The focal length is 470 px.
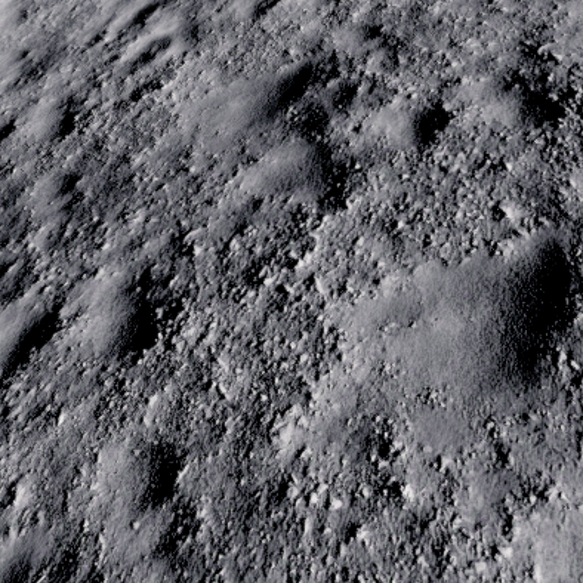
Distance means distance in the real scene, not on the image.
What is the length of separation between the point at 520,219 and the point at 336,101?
2.73 m

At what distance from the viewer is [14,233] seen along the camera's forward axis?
5.64 m

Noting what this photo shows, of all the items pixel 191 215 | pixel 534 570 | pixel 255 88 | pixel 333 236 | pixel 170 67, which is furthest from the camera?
pixel 170 67

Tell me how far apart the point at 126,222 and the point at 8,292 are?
128 cm

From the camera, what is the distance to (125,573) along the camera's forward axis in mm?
2727

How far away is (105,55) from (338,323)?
6458 millimetres

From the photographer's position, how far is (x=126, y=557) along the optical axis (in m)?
2.79

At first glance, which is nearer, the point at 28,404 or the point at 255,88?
the point at 28,404

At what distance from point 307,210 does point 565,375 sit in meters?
2.61

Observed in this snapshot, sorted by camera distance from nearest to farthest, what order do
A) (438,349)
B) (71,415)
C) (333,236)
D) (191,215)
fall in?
(438,349), (71,415), (333,236), (191,215)

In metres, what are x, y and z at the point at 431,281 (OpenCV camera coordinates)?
(1.06, -0.06, 3.48)

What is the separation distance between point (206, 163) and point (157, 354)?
8.02ft

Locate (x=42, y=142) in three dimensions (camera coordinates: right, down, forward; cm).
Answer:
(-312, -184, 681)

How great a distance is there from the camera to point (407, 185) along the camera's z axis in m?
4.26

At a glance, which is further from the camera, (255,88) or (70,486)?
(255,88)

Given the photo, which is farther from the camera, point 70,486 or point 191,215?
point 191,215

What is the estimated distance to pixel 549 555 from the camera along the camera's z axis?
209cm

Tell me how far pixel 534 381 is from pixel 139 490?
2606mm

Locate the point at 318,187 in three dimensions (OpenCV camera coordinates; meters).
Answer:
(0.29, -0.95, 4.61)

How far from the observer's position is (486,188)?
13.0 feet

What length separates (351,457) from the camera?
276cm

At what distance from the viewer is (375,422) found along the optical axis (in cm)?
287

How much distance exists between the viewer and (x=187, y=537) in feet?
9.03
